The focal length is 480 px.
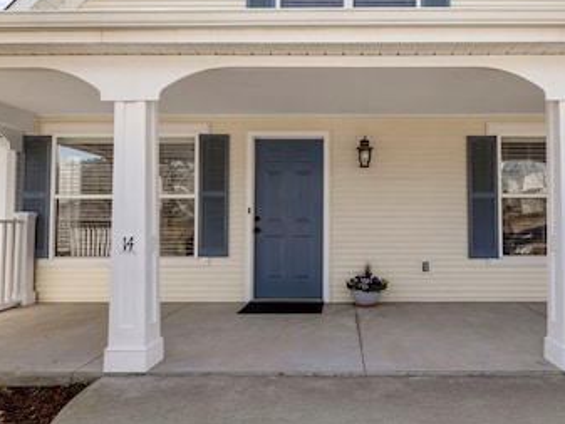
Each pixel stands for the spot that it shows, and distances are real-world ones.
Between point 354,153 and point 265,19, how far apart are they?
8.98 ft

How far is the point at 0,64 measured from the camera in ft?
13.0

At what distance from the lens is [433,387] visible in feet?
10.4

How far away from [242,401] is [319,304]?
8.70 feet

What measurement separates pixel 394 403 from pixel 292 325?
1911 mm

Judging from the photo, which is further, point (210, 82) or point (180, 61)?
point (210, 82)

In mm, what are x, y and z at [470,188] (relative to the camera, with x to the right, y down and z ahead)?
(2295, -281, 5572)

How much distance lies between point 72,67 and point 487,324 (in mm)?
4219

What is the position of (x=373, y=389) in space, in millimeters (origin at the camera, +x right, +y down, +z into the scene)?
(617, 1183, 3182)

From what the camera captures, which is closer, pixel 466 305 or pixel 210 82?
pixel 210 82

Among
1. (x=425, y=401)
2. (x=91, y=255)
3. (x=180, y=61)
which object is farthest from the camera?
(x=91, y=255)

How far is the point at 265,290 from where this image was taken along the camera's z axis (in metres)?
5.99

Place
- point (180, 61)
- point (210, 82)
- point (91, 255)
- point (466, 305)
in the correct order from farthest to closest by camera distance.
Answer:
1. point (91, 255)
2. point (466, 305)
3. point (210, 82)
4. point (180, 61)

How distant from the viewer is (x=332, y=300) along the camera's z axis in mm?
5834

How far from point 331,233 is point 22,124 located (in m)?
3.91

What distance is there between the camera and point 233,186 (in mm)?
6044

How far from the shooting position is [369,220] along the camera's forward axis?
5.81 m

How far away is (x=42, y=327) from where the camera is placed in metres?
5.08

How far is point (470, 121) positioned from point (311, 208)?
2.23 m

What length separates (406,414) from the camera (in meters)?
2.79

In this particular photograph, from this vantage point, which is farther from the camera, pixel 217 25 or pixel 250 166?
pixel 250 166

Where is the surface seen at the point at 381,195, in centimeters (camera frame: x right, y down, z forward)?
(124, -20, 579)

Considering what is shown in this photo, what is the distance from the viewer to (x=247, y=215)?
598cm
